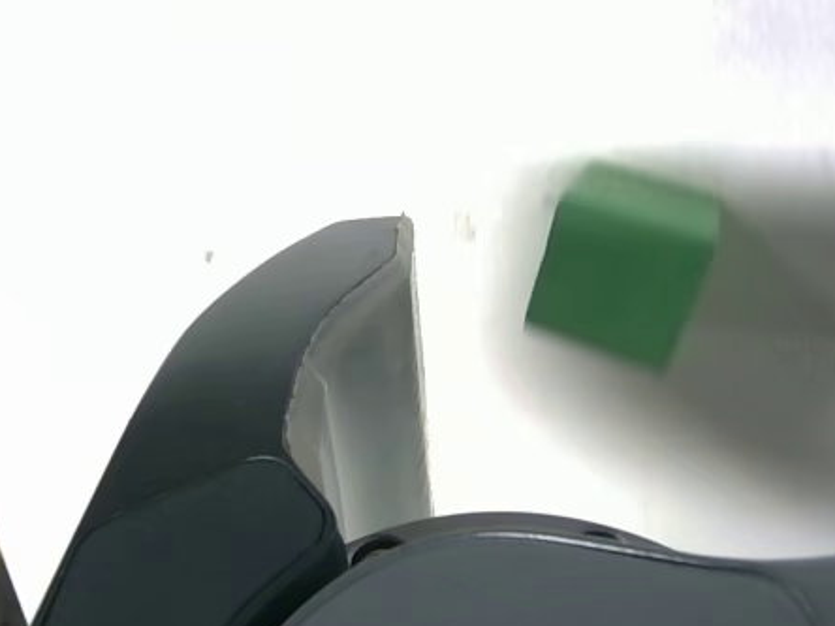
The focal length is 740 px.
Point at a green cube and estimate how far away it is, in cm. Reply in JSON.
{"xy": [630, 245], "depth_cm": 19.1}
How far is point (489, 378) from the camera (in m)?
0.263
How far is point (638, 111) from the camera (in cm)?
21.1
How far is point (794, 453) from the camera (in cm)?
22.9
